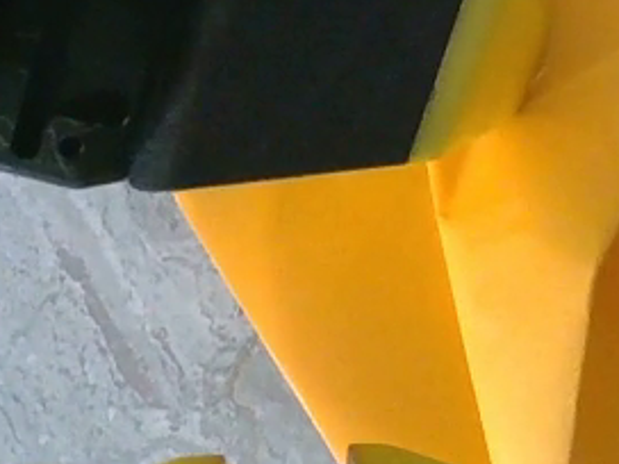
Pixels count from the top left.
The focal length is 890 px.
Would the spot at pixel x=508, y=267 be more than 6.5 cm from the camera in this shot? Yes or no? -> yes
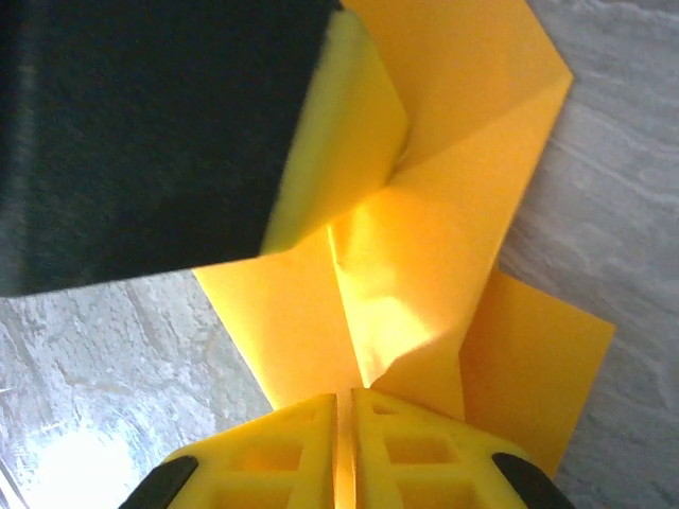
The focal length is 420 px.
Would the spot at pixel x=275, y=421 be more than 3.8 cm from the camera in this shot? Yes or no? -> yes
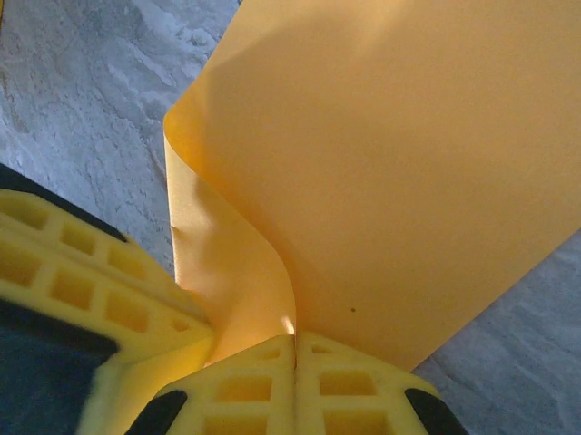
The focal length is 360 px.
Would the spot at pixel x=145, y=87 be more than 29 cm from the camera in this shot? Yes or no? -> no
